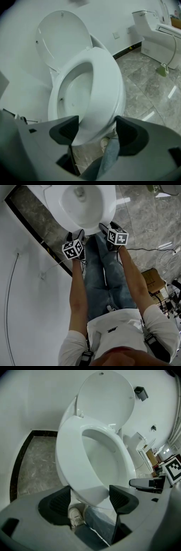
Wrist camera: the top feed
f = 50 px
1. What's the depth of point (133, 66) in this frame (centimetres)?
About 50.6 cm
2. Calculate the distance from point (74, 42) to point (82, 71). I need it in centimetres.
About 19.3 cm
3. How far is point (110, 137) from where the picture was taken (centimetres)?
About 34.4 cm
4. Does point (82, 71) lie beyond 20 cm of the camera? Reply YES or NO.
YES
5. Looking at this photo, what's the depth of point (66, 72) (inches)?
About 11.9 in
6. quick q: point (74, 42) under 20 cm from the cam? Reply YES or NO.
NO
